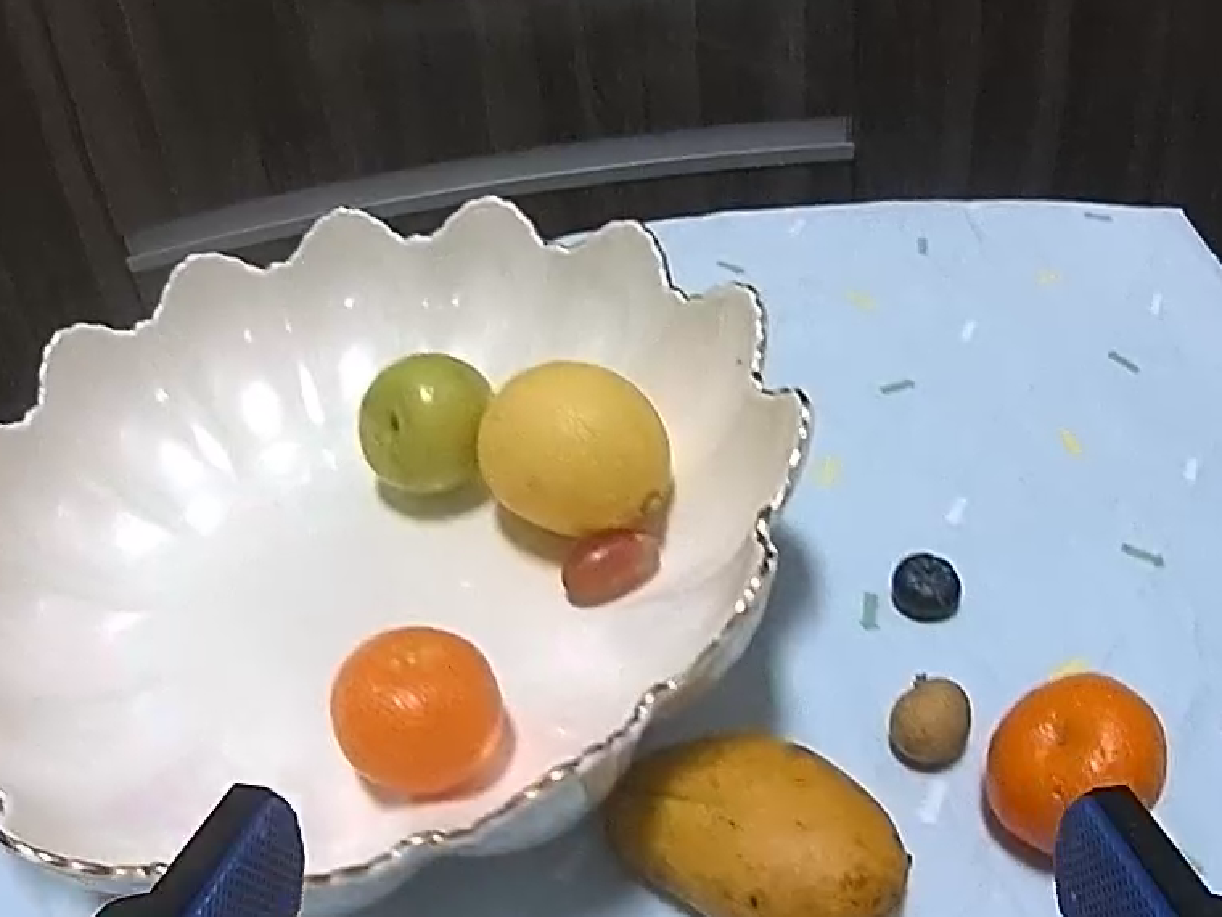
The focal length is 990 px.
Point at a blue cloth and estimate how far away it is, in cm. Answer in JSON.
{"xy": [1094, 427], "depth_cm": 35.7}
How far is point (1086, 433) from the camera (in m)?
0.354
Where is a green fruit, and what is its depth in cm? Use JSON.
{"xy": [423, 422], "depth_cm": 31.2}
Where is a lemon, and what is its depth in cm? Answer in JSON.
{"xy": [571, 449], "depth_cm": 29.0}
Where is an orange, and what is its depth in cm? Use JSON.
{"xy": [415, 710], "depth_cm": 23.6}
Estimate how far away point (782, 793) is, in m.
0.222
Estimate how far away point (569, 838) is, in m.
0.251
